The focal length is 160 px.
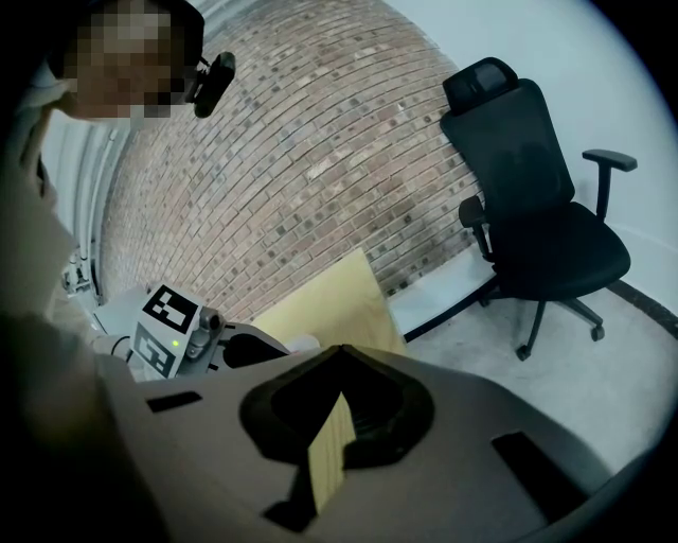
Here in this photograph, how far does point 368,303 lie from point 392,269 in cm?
60.8

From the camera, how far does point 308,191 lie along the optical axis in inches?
27.00

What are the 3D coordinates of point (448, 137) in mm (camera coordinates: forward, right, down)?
(546, 510, -608)

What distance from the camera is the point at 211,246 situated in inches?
30.46

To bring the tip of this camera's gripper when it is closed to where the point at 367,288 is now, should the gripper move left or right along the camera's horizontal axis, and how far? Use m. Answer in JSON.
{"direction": "right", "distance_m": 0.057}

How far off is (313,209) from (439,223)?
631 millimetres

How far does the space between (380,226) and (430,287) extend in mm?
445

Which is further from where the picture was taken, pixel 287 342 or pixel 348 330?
pixel 287 342

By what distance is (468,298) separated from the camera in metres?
0.803

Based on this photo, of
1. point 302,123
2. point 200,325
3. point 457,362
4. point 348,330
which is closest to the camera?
point 200,325

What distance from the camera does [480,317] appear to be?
2.413ft

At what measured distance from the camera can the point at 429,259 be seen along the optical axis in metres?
0.795

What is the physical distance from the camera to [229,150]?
597mm

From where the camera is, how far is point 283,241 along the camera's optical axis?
0.769 metres

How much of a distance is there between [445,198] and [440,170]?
5.65 inches

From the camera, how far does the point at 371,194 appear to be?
689 mm

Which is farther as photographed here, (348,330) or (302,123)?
(302,123)

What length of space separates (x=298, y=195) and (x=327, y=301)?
0.549 metres

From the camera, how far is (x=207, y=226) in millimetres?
731

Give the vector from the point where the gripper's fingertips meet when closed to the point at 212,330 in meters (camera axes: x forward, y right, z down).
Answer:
(0.050, -0.150, 0.026)

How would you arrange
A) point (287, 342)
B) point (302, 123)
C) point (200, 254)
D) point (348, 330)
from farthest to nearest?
point (200, 254), point (302, 123), point (287, 342), point (348, 330)

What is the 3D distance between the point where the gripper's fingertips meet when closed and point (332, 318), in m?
0.188

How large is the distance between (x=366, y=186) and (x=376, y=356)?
0.726 meters

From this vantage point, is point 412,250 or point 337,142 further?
point 412,250

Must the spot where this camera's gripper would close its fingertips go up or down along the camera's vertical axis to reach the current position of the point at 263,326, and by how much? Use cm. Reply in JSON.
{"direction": "down", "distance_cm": 16.5}

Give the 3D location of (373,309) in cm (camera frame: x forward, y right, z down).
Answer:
(23.7, 5.0, 6.6)

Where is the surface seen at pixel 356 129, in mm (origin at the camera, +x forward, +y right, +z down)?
(585, 70, -606)
